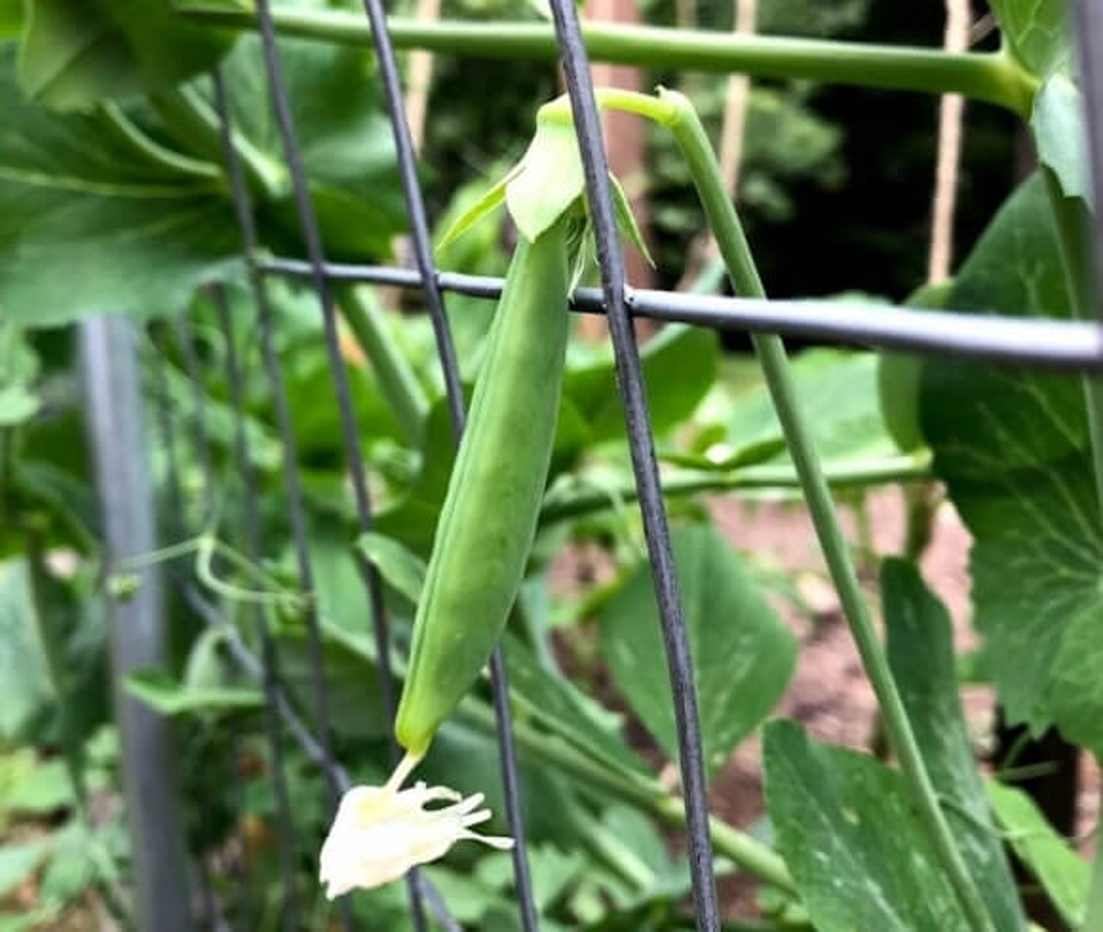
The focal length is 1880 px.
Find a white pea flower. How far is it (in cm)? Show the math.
Position in the image: (396, 832)
Edges: (320, 858), (482, 801)
Apparent size = √((482 − 320)² + (858 − 801)²) = 172 px
Physical size ≈ 2.0 cm
Depth = focal length × physical size / apparent size = 1880 × 2.0 / 172 = 21.9 cm
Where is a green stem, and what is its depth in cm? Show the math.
Position in the image: (735, 484)
Edges: (541, 510), (928, 465)
Apparent size = √((928 − 541)² + (510 − 465)²) = 390 px
Physical size ≈ 7.8 cm
Depth = focal length × physical size / apparent size = 1880 × 7.8 / 390 = 37.6 cm
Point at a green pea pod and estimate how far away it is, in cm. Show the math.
Position in the image: (491, 489)
Edges: (419, 756), (560, 219)
Apparent size = √((560 − 419)² + (756 − 219)²) = 555 px
Physical size ≈ 6.8 cm
Depth = focal length × physical size / apparent size = 1880 × 6.8 / 555 = 23.0 cm
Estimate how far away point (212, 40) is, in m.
0.357
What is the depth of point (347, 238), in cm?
39.5
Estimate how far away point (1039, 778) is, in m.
0.399
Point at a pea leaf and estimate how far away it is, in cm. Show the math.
Position in the image: (715, 645)
Edges: (674, 533), (727, 757)
Apparent size = √((727 − 674)² + (757 − 533)²) = 230 px
Physical size ≈ 4.5 cm
Depth = focal length × physical size / apparent size = 1880 × 4.5 / 230 = 36.8 cm
